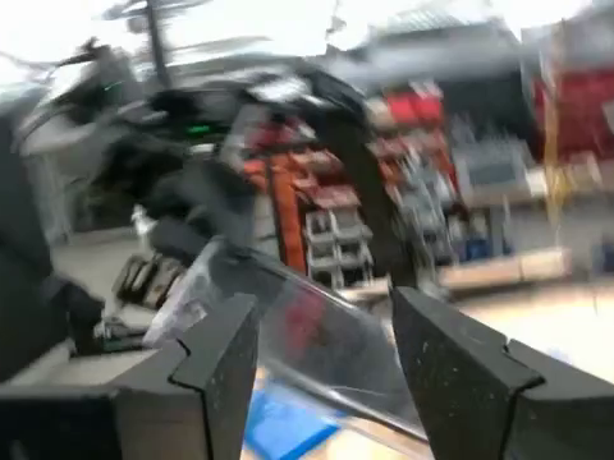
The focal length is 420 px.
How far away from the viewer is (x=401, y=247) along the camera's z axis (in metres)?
0.732

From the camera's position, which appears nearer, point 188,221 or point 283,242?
point 188,221

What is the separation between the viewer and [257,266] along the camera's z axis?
252 mm

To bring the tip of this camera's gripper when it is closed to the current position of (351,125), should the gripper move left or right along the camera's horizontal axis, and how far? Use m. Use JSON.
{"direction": "right", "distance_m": 0.057}

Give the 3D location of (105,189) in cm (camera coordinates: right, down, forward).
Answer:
(-13.3, -2.7, 26.8)

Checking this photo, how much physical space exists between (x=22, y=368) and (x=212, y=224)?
302.5cm

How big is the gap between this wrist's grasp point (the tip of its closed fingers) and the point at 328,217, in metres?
2.300

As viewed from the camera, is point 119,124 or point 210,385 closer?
point 210,385

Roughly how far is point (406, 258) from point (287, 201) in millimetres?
1856

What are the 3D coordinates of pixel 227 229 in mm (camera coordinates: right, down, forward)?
(-51, 0, 261)

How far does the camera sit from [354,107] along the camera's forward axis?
596 mm

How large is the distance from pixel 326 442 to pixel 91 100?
411mm

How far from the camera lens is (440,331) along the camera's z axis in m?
0.082

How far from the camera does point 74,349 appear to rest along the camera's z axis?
2.465ft

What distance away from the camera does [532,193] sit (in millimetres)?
2220

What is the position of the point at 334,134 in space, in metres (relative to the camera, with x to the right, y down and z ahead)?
(0.039, -0.139, 0.609)

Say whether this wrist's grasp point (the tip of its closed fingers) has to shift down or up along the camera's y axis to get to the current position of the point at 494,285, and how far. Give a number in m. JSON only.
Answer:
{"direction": "down", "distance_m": 0.083}

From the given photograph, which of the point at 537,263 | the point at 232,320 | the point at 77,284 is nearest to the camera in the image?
the point at 232,320

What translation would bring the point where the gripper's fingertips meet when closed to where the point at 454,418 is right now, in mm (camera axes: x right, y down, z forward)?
(22, 16, -32)

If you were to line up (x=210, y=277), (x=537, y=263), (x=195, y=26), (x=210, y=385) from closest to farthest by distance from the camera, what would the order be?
(x=210, y=385) < (x=210, y=277) < (x=537, y=263) < (x=195, y=26)

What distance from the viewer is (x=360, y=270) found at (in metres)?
2.398

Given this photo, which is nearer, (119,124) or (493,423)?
(493,423)

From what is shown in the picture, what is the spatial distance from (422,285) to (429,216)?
1631 mm

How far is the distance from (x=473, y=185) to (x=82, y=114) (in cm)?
220.6

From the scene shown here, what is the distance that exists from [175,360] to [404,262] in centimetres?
70.3

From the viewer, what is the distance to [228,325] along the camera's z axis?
3.18 inches

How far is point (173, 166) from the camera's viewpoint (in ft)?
0.953
